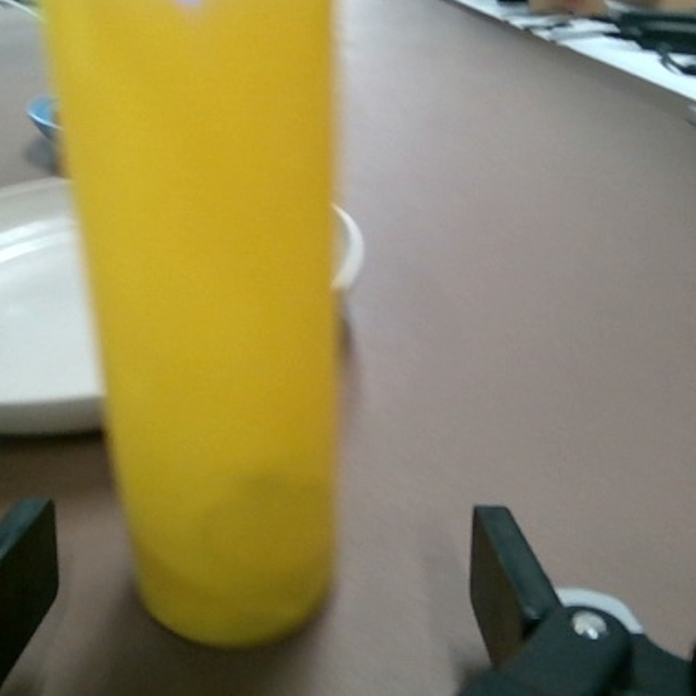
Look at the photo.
(1) How far back from the lens is the yellow bottle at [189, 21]? Answer in a sentence.
Solution: The yellow bottle sits about 9.5 cm away.
(2) Relative to the gripper's current aim, how far over and up or down is the yellow bottle? Answer in a sentence.
Solution: Shift it 0.7 cm to the left and 9.9 cm up.
